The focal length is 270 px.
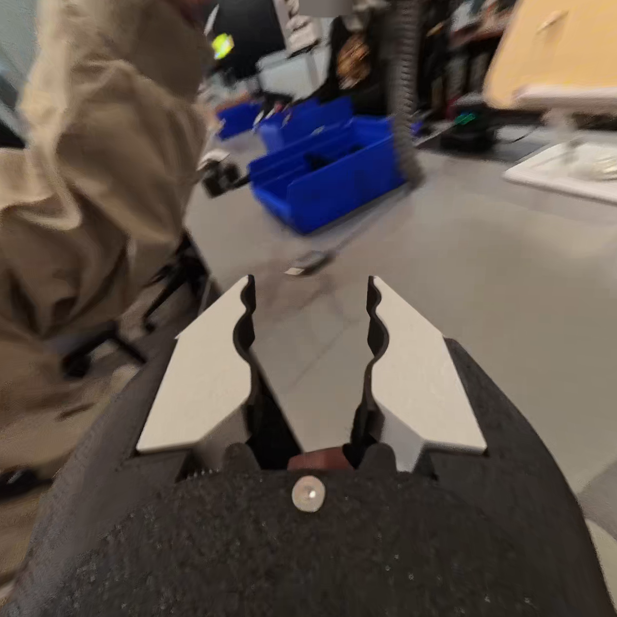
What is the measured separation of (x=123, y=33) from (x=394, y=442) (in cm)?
32.3

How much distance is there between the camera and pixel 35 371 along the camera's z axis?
278 mm

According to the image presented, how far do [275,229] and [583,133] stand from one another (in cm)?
63.4

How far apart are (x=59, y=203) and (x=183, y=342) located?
10.25 inches

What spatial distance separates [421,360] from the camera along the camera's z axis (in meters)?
0.08

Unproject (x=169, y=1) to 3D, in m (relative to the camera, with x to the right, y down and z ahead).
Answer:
(-0.107, -0.236, 0.210)

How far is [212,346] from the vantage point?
0.09 metres

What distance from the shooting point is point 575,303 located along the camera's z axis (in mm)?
279

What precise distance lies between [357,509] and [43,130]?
0.34 m

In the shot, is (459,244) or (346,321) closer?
(346,321)

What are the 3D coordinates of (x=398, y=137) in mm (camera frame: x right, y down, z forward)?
(135, -259, 411)

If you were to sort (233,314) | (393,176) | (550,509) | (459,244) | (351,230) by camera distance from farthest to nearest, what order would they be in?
(393,176) > (351,230) > (459,244) > (233,314) > (550,509)

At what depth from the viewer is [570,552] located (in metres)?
0.04

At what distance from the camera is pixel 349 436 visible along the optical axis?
0.25 metres

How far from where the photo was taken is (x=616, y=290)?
10.92 inches

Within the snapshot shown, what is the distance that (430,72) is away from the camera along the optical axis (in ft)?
4.13

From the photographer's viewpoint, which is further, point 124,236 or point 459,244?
point 459,244

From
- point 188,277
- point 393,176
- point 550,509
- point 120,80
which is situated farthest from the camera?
point 188,277

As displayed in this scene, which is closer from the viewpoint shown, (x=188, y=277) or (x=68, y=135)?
(x=68, y=135)

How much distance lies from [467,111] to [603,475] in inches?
26.71

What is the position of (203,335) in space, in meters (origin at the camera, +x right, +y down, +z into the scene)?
(-0.036, 0.009, 0.094)

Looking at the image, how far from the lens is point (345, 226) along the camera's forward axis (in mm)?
502

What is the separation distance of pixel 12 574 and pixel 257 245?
46.8cm
